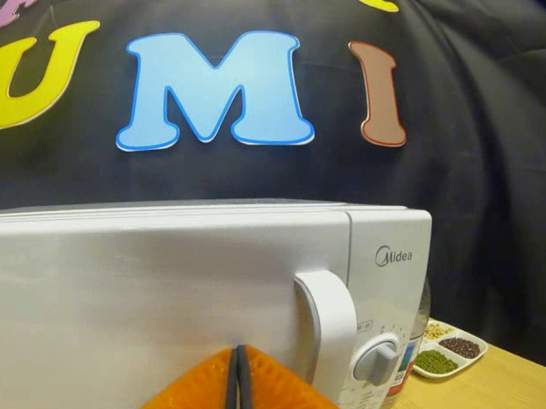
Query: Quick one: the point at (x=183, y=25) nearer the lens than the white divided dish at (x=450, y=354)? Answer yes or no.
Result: no
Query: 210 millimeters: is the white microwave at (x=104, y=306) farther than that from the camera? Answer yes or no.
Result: no
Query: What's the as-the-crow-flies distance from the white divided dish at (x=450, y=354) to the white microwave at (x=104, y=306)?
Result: approximately 43.3 centimeters
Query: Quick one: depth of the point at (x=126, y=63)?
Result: approximately 43.2 centimeters
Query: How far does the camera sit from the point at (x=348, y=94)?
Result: approximately 54.5 centimeters
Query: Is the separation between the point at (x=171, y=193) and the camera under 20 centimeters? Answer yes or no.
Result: no
